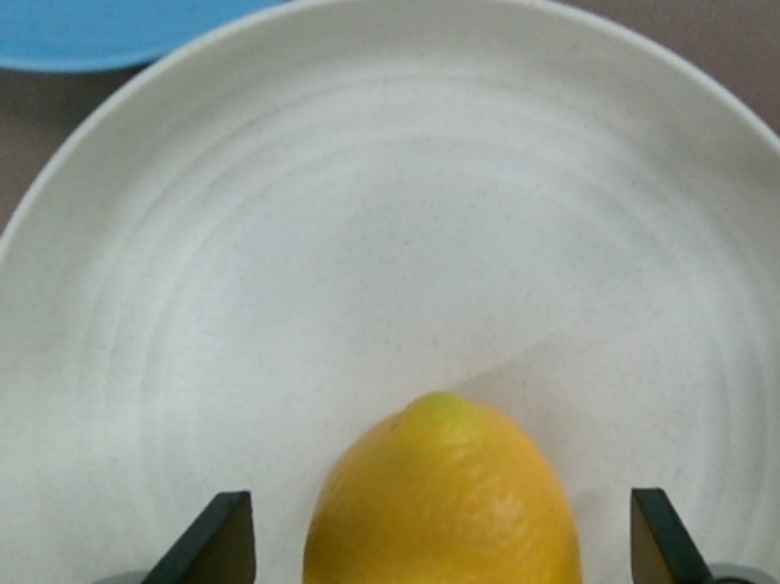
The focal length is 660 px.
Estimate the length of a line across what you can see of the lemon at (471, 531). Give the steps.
Physical span ≈ 5.8 cm
Edges: (309, 531), (574, 531)
Span in pixels = 574 - 309 = 265 px
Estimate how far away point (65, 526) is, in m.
0.167
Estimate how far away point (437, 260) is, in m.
0.177
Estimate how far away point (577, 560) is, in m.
0.146
